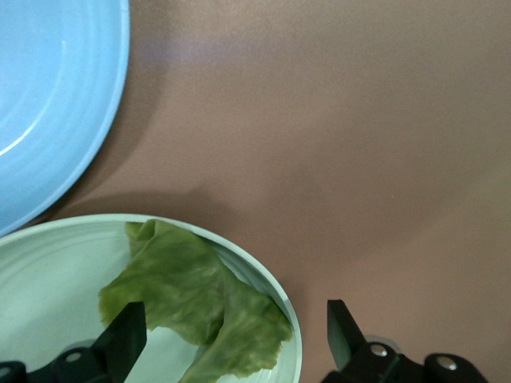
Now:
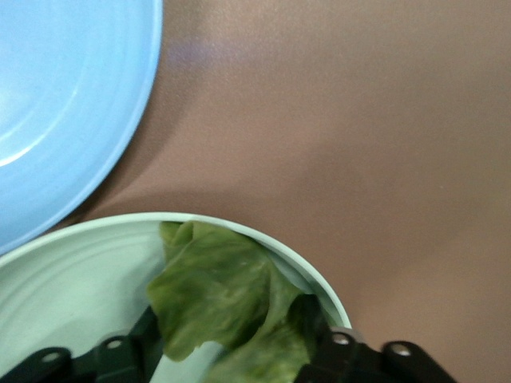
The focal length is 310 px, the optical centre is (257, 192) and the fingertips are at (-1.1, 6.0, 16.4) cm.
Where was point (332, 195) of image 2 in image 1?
[290, 200]
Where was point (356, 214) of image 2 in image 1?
[312, 217]
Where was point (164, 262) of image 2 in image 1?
[130, 254]
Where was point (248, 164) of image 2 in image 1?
[213, 170]
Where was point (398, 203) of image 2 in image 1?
[351, 208]
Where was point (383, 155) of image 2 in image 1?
[339, 165]
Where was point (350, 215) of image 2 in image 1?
[306, 218]
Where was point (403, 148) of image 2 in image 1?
[358, 160]
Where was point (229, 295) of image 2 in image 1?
[184, 295]
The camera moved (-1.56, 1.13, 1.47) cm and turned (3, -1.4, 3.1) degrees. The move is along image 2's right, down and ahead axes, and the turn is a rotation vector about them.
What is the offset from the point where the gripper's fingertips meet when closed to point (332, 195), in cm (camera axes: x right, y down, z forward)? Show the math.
In image 1: (290, 200)
Lens distortion: small
With the camera's turn undone = (290, 200) rotated by (-3, 1.4, -3.1) degrees = (299, 214)
Parallax in x = 299 - 332 = -33 px
Pixels from centre = 299 - 257 = 42 px
Depth = (focal length * move right - pixels from centre * move ahead) / parallax = (310 * (-1.56) - 42 * 1.47) / (-33) = (-483.6 - 61.74) / (-33) = -545.34 / (-33) = 16.5 cm
Right of the camera = (x - centre x) * depth / focal length = (332 - 257) * 16.5 / 310 = 4.0 cm
Down from the camera = (y - centre y) * depth / focal length = (195 - 192) * 16.5 / 310 = 0.2 cm
From the fingertips = (right, down, depth) - fingertips = (4.0, 0.2, 16.5) - (-1.1, 6.0, 16.4) = (5.1, -5.8, 0.1) cm
Would closing now pinch that exact spot? no
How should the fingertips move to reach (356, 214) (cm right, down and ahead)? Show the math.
In image 1: (312, 217)
Lens distortion: small
With the camera's turn undone = (312, 217) rotated by (-3, 1.4, -3.1) degrees = (322, 230)
Parallax in x = 322 - 356 = -34 px
Pixels from centre = 322 - 257 = 65 px
Depth = (focal length * move right - pixels from centre * move ahead) / parallax = (310 * (-1.56) - 65 * 1.47) / (-34) = (-483.6 - 95.55) / (-34) = -579.15 / (-34) = 17.0 cm
Right of the camera = (x - centre x) * depth / focal length = (356 - 257) * 17.0 / 310 = 5.4 cm
Down from the camera = (y - centre y) * depth / focal length = (214 - 192) * 17.0 / 310 = 1.2 cm
From the fingertips = (right, down, depth) - fingertips = (5.4, 1.2, 17.0) - (-1.1, 6.0, 16.4) = (6.5, -4.8, 0.6) cm
Would closing now pinch that exact spot? no
